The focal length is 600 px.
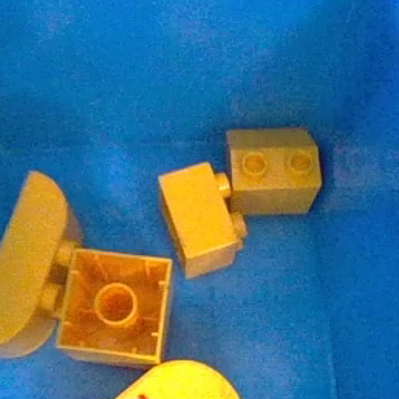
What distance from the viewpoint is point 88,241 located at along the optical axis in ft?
0.769

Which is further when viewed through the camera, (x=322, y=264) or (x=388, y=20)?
(x=322, y=264)

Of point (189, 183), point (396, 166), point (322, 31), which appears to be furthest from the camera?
point (189, 183)

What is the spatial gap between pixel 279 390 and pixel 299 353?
0.050ft

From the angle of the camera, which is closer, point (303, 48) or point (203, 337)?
point (303, 48)

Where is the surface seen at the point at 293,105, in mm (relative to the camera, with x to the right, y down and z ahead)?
(34, -34, 223)

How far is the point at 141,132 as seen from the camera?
24.0cm

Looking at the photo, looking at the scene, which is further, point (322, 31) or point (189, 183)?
point (189, 183)

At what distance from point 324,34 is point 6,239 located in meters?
0.123

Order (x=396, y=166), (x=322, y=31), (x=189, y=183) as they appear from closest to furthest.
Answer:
(x=396, y=166)
(x=322, y=31)
(x=189, y=183)

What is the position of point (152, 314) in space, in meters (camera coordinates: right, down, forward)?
(-0.015, 0.037, 0.194)

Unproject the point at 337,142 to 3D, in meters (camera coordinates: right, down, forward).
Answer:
(0.046, -0.019, 0.203)

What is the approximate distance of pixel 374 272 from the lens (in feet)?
0.556

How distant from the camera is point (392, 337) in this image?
0.520 feet

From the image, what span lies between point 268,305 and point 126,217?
0.065 meters

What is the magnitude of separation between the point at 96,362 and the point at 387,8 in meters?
0.151

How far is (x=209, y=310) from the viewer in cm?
22.6

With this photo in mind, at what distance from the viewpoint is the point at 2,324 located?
7.59 inches

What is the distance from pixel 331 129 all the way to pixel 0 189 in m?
0.130

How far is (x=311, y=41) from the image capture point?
19.3 centimetres

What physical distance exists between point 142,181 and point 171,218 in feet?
0.121

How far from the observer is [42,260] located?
200 mm

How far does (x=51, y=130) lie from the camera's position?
235 mm
